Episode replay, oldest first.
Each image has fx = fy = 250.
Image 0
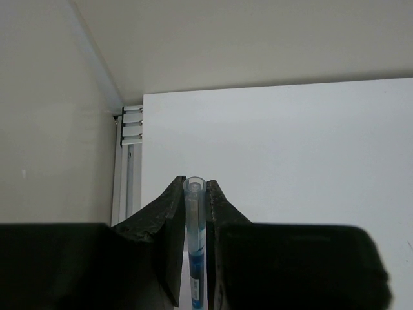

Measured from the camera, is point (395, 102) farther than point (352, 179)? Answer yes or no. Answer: Yes.
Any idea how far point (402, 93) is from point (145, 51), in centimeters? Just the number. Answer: 49.4
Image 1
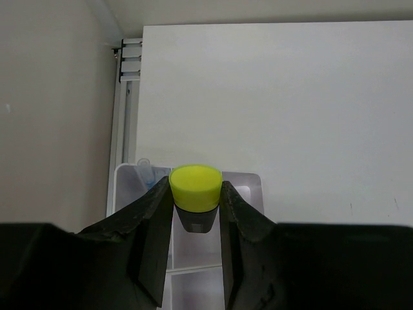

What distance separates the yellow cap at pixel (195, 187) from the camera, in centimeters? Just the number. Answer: 12.3
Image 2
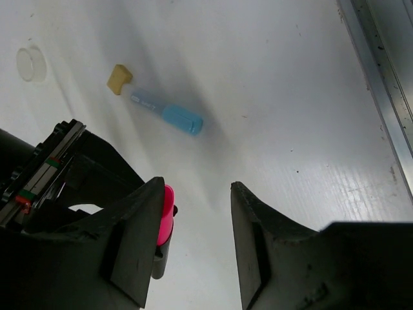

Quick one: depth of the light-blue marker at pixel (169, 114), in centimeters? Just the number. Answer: 28.5
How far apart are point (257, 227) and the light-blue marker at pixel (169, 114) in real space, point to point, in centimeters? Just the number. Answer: 22.6
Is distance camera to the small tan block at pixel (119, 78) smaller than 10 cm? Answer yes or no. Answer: No.
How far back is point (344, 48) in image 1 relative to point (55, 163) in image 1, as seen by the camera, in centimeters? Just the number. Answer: 14.3
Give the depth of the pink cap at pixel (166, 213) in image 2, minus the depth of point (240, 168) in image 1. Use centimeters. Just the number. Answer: -20.6
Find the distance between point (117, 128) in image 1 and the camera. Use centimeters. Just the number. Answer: 41.6
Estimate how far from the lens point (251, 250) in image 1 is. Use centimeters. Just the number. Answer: 3.2
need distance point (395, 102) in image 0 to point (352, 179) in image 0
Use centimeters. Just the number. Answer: 21.2
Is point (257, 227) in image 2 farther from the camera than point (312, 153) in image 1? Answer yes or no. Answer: No.
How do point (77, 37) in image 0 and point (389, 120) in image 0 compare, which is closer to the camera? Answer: point (77, 37) in image 0
